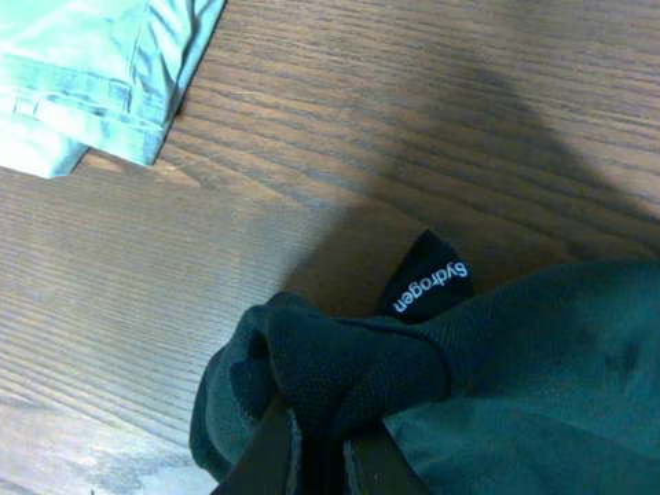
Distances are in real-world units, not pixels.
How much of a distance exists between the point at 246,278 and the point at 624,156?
0.249 m

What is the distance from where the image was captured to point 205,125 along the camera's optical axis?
30.5 centimetres

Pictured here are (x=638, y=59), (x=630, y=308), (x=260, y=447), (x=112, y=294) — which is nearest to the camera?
(x=260, y=447)

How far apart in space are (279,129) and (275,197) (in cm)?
4.5

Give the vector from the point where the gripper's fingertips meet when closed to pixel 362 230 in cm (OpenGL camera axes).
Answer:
(2.3, 4.5, -19.6)

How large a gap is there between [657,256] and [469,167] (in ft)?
0.404

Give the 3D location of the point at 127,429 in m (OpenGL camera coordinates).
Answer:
(-0.145, -0.130, -0.315)

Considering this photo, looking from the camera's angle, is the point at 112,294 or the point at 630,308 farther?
the point at 112,294

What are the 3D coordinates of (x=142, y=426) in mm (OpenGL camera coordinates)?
(-134, -128, -314)

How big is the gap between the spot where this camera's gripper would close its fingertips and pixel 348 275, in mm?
199

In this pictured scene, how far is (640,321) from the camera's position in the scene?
0.236m

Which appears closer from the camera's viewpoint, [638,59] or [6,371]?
[638,59]

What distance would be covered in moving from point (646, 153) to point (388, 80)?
0.532 ft

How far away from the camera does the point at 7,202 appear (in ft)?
1.070

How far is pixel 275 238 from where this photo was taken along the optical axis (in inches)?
11.78

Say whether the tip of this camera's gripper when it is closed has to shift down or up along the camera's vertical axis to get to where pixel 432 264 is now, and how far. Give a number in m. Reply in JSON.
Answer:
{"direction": "up", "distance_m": 0.024}

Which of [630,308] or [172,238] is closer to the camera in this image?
[630,308]

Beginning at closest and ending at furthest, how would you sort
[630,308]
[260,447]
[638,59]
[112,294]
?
1. [260,447]
2. [630,308]
3. [638,59]
4. [112,294]

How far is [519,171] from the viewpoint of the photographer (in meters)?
0.278

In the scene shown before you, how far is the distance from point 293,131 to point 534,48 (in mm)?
159

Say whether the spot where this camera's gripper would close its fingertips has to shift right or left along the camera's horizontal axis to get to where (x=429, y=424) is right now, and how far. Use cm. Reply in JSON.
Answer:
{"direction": "right", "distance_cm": 5.9}

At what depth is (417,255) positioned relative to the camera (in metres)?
0.277

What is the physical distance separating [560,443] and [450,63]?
0.776 ft

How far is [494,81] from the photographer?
0.918ft

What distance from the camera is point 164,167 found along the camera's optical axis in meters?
0.309

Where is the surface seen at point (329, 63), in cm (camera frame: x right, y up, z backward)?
(-0.1, 12.1, -29.3)

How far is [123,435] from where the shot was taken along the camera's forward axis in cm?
31.6
